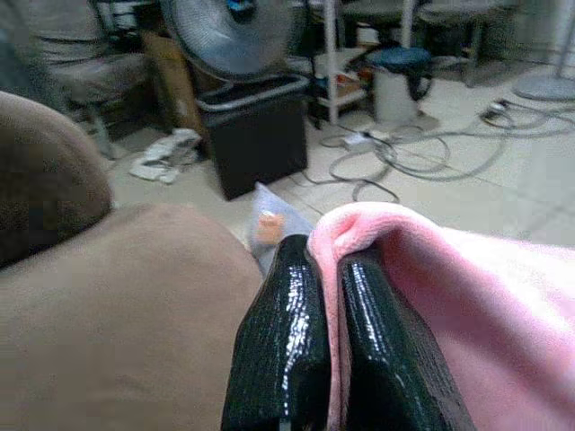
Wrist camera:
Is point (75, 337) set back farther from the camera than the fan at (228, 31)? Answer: no
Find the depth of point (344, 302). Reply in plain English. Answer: Roughly 2.6 inches from the viewpoint.
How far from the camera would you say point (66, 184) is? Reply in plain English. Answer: Maybe 24.3 inches.
